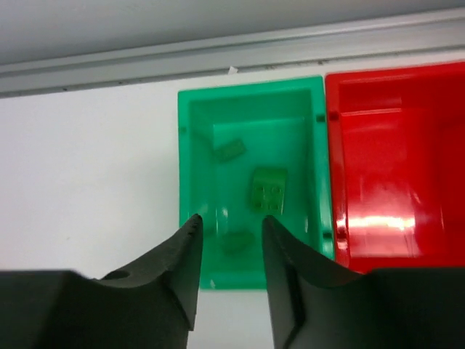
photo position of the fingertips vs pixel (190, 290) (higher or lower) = Higher.
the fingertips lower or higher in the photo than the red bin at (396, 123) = Lower.
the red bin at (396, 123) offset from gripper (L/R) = Right 161 mm.
